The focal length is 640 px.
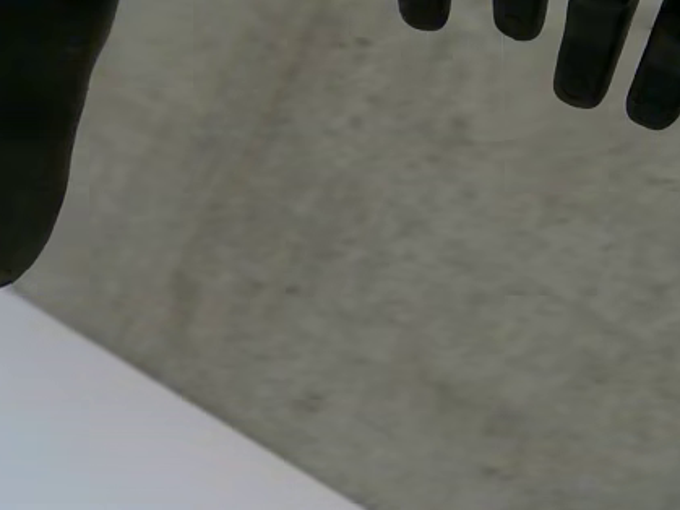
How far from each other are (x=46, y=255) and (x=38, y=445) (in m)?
0.265

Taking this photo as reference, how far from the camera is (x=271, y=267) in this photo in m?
0.684

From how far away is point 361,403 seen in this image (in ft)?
2.212

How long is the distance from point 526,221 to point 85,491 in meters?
0.457

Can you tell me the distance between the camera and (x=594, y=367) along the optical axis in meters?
0.620

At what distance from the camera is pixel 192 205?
27.50 inches

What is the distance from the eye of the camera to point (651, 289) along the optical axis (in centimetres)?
60.4

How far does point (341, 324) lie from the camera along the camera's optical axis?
0.673 metres

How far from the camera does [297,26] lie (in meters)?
0.660

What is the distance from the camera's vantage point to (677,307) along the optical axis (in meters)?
0.600

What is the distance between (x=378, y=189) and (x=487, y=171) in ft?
0.364

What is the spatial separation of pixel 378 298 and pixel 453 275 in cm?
8.1

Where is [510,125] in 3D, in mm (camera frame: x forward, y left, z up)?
(622, -169, 127)

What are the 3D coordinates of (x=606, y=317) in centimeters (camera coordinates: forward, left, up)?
(61.5, -26.5, -6.2)

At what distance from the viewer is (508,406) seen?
64.2cm

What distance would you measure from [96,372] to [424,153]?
404mm

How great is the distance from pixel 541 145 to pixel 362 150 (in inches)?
7.02

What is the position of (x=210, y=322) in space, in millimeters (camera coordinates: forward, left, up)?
(704, 139, -73)
